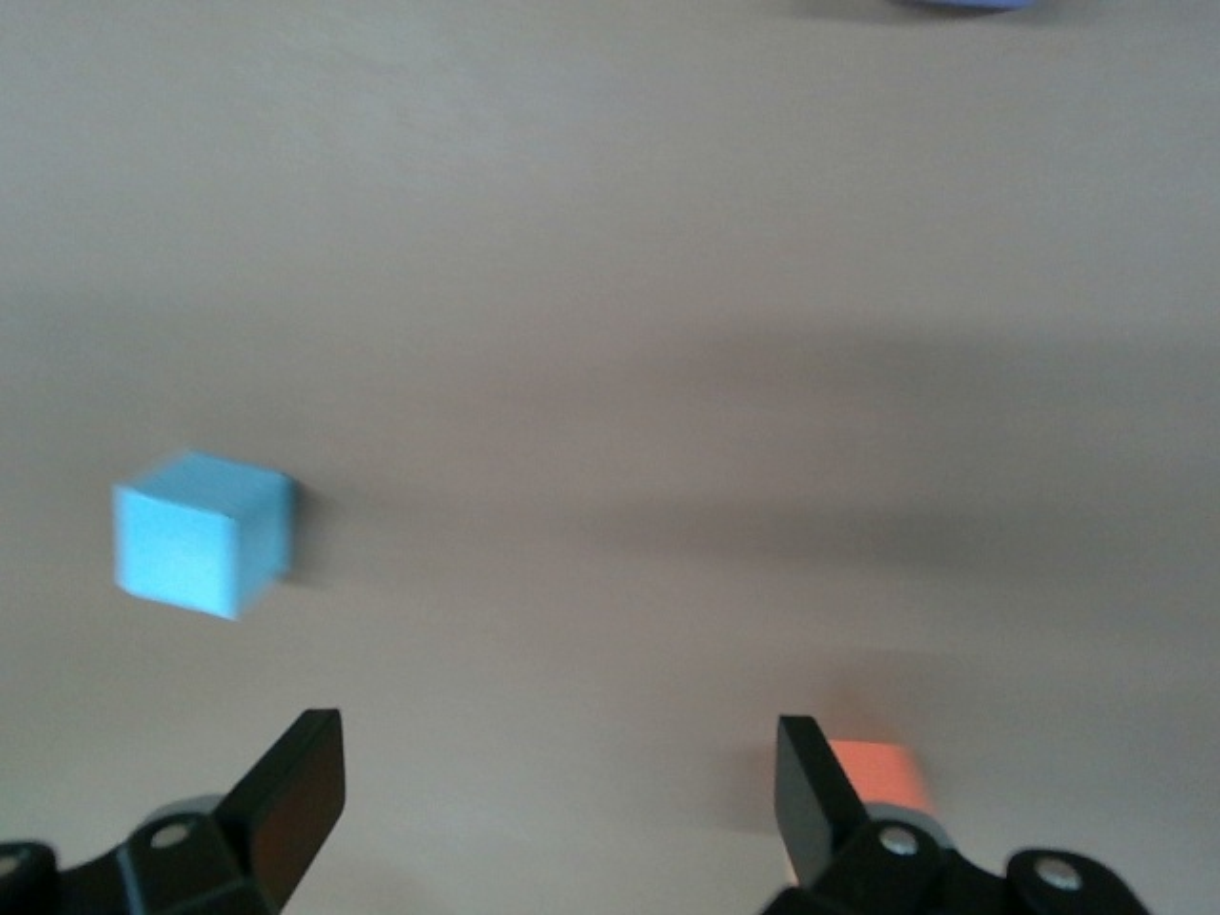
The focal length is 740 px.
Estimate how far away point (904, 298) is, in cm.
35.7
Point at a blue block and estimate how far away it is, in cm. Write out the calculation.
Position in the image: (201, 532)
Edge pixels: (113, 513), (293, 553)
Size in pixels = sqrt((293 - 113)^2 + (553 - 513)^2) = 184 px
Physical size ≈ 9.7 cm
Distance from the camera = focal length * physical size / size in pixels = 740 * 9.7 / 184 = 39.0 cm
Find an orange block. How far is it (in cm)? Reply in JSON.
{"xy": [881, 772], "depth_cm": 42.7}
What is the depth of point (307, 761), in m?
0.133
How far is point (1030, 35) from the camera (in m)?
0.315
